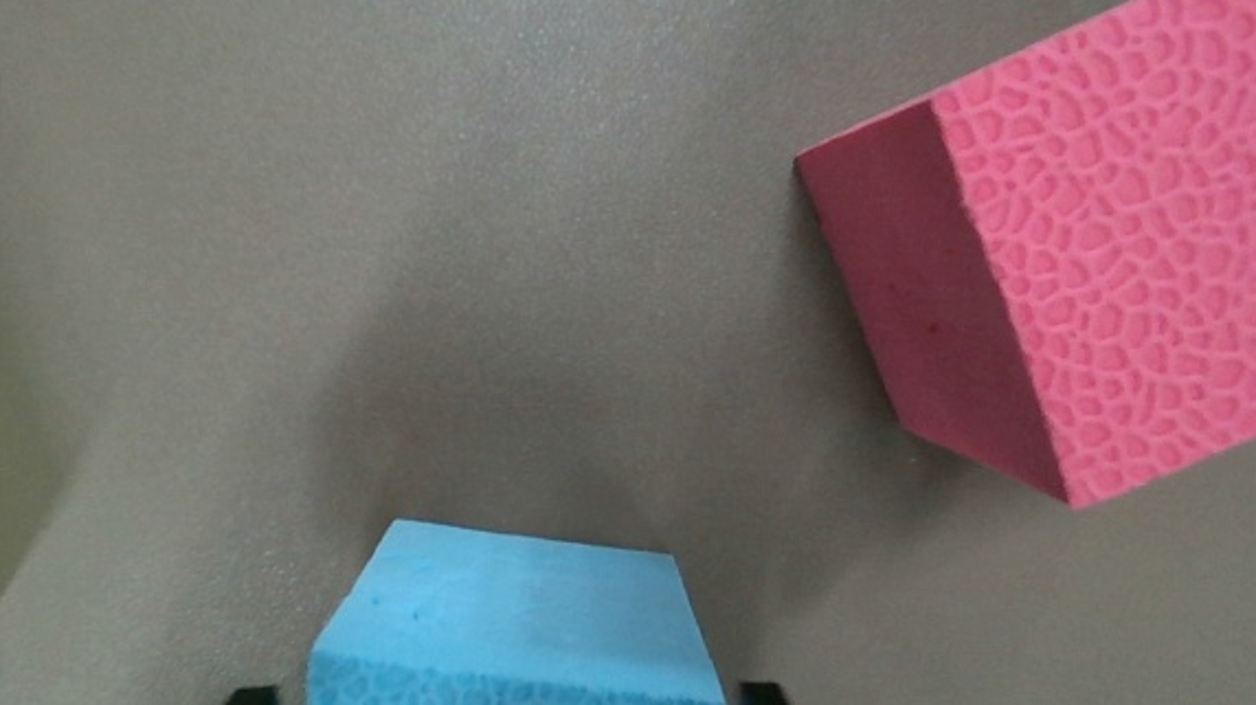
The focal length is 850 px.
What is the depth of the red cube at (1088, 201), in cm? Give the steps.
Physical size ≈ 5.9 cm
Edges: (1025, 51), (1198, 462)
Size in pixels = sqrt((1198 - 1025)^2 + (462 - 51)^2) = 446 px
Distance from the camera = focal length * physical size / size in pixels = 850 * 5.9 / 446 = 11.2 cm
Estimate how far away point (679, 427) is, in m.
0.173
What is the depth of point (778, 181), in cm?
16.6
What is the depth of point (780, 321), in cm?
17.0
